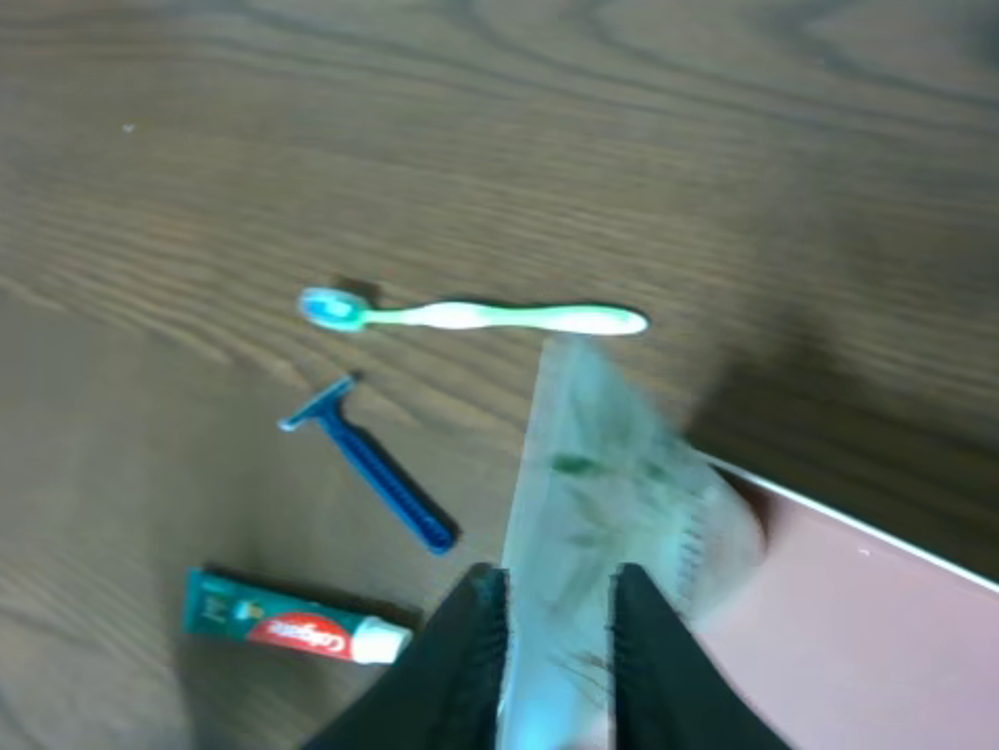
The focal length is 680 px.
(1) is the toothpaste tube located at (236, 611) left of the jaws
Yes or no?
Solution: Yes.
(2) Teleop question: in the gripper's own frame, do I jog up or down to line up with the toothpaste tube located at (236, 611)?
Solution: You'd move down.
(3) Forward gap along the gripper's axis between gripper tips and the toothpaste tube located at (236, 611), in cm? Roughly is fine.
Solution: About 20 cm along the axis.
